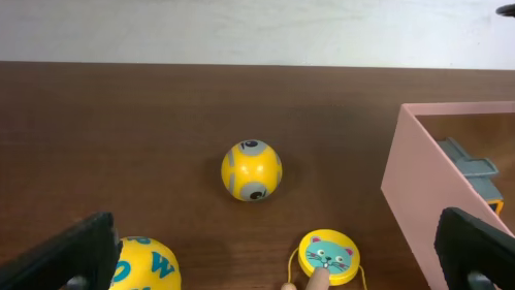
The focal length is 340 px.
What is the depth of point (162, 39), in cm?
59.1
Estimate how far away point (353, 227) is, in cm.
31.0
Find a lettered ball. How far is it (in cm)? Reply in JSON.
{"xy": [251, 170], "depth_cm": 30.5}
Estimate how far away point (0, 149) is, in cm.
38.3
